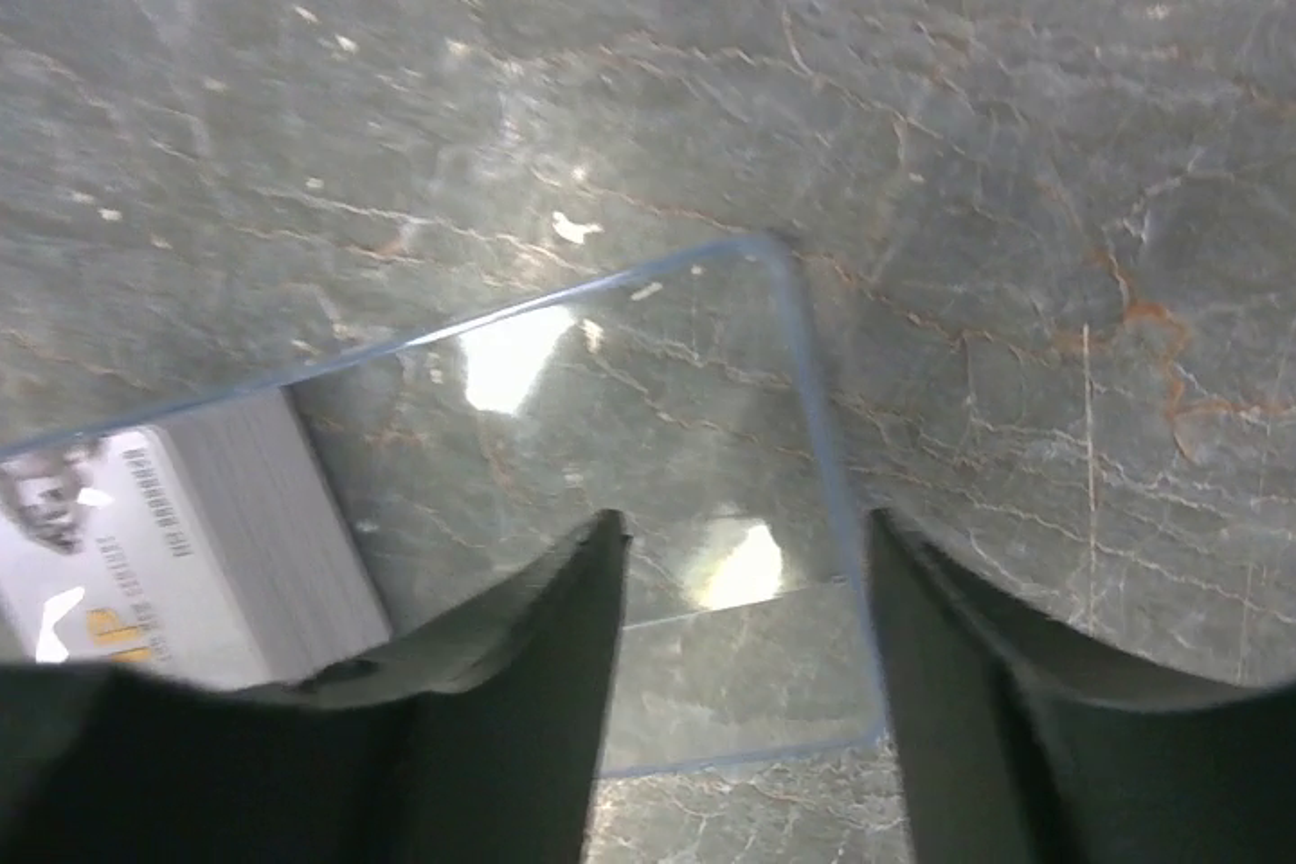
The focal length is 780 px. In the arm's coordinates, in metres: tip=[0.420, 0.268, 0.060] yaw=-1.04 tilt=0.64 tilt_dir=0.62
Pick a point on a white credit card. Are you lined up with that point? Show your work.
White credit card: pixel (112, 585)
Spot straight below the gripper: (760, 456)
Error right in the image ≈ -0.140 m
Error up in the image ≈ -0.021 m
Image right, in the arm's axes = (cos(yaw), sin(yaw)) = (cos(-1.04), sin(-1.04)) = (0.506, -0.862)
Image up, in the arm's axes = (-sin(yaw), cos(yaw)) = (0.862, 0.506)
Move = error right × image right + error up × image up = -0.140 × (0.506, -0.862) + (-0.021) × (0.862, 0.506) = (-0.089, 0.110) m
Target = tip + move = (0.420, 0.268) + (-0.089, 0.110) = (0.331, 0.378) m
Length of the move = √((-0.089)² + 0.110²) = 0.141 m
Lined up (within 0.02 m)? 0.141 ≥ 0.02, so no
